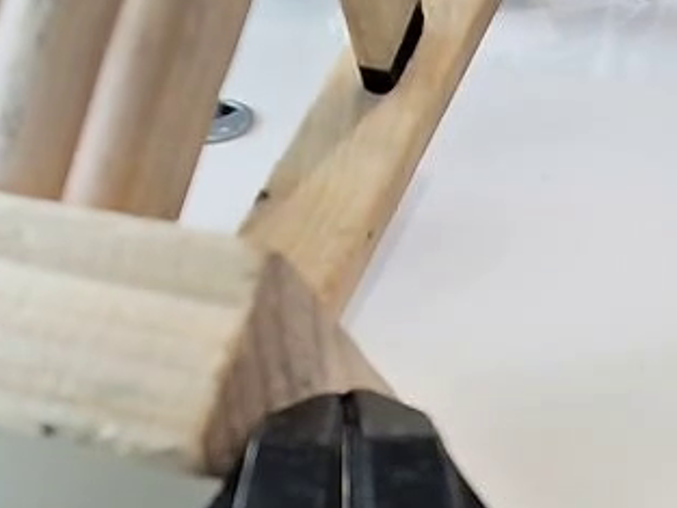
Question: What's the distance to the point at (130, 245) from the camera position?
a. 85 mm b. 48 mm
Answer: a

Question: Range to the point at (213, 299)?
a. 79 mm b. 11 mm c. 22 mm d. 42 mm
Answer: a

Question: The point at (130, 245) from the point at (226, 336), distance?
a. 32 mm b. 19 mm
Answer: b

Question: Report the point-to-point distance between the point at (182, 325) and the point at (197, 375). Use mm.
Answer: 7 mm.

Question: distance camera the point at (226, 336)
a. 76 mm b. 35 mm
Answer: a

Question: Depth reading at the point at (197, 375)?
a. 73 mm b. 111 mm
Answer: a

